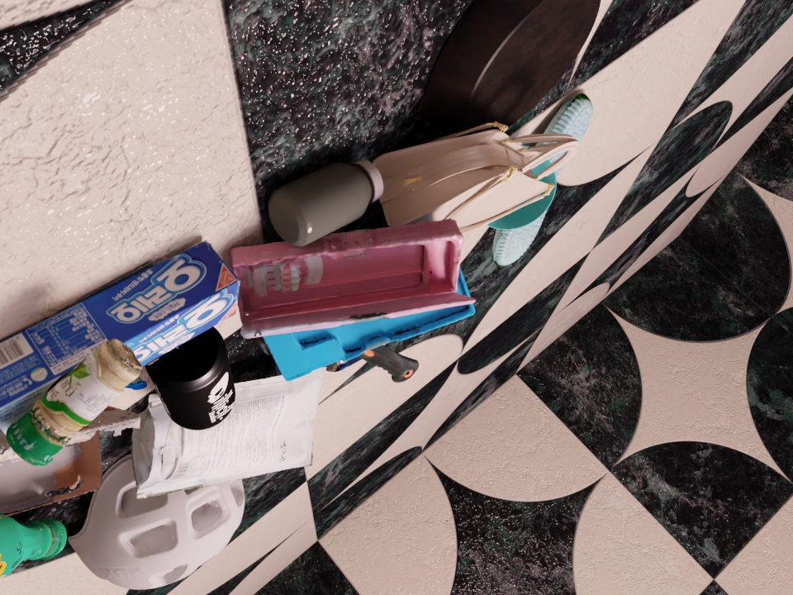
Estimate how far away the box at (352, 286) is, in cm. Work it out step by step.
Endpoints: (239, 294), (461, 261)
True size ≈ 22.2 cm
Size in the image = sqrt((461 - 239)^2 + (294 - 261)^2) = 224 px
Focal length ≈ 760 px
Depth = focal length * true size / size in the image = 760 * 22.2 / 224 = 75.3 cm
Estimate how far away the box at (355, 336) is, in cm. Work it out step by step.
Endpoints: (266, 347), (473, 314)
True size ≈ 23.9 cm
Size in the image = sqrt((473 - 266)^2 + (347 - 314)^2) = 210 px
Depth = focal length * true size / size in the image = 760 * 23.9 / 210 = 86.5 cm
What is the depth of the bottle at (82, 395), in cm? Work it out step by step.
Endpoints: (18, 455), (130, 349)
True size ≈ 11.9 cm
Size in the image = sqrt((130 - 18)^2 + (455 - 349)^2) = 154 px
Depth = focal length * true size / size in the image = 760 * 11.9 / 154 = 58.7 cm
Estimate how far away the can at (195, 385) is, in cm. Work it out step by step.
Endpoints: (177, 347), (217, 424)
True size ≈ 9.2 cm
Size in the image = sqrt((217 - 177)^2 + (424 - 347)^2) = 87 px
Depth = focal length * true size / size in the image = 760 * 9.2 / 87 = 80.4 cm
